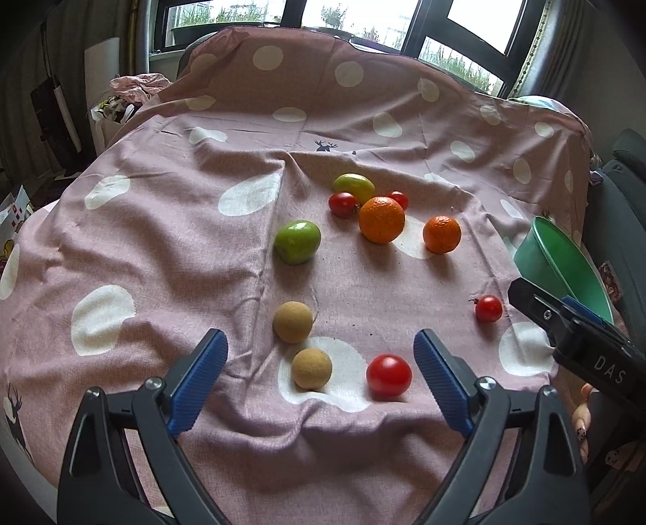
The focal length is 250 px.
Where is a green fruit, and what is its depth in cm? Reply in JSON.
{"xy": [297, 241], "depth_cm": 18.9}
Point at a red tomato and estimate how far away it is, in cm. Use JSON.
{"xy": [389, 376], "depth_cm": 13.7}
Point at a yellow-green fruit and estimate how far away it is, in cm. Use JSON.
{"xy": [310, 365], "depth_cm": 13.4}
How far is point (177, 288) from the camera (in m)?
0.162
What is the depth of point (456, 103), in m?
0.470
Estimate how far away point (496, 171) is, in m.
0.468
